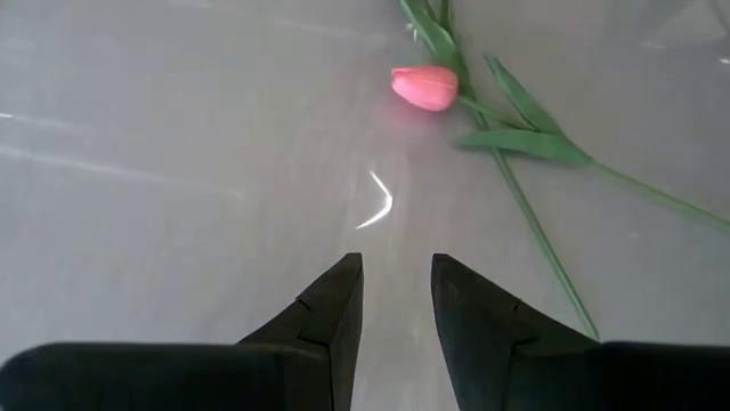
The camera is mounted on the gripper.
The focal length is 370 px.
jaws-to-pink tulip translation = Right 1 inch, up 2 inches, forward 7 inches.
